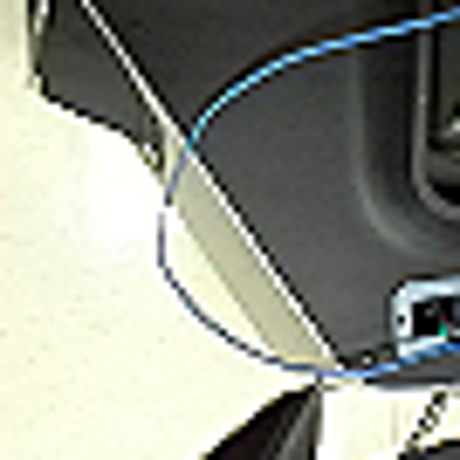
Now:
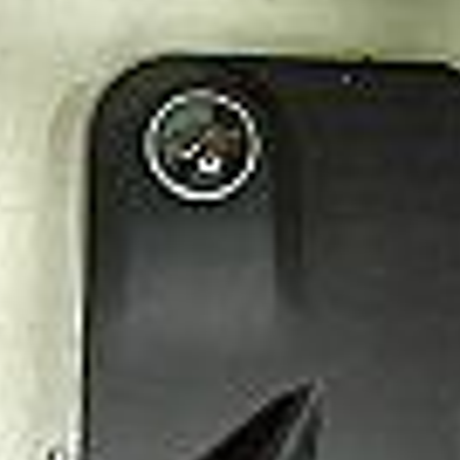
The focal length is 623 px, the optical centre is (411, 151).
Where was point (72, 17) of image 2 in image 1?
out of view
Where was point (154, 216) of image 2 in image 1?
out of view
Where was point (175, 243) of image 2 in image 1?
out of view
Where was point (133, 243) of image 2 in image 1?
out of view
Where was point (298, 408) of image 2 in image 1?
on the gripper
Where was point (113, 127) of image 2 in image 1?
out of view
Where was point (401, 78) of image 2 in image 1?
out of view
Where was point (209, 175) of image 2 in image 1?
out of view
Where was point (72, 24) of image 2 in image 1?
out of view
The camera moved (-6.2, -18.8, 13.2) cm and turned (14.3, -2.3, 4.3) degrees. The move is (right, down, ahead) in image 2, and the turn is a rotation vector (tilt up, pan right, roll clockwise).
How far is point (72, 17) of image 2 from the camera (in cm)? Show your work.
In image 1: out of view, so can't triangulate
Depth by eye ≈ 57.9 cm
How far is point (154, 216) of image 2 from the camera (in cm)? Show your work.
In image 1: out of view, so can't triangulate
Depth by eye ≈ 30.4 cm
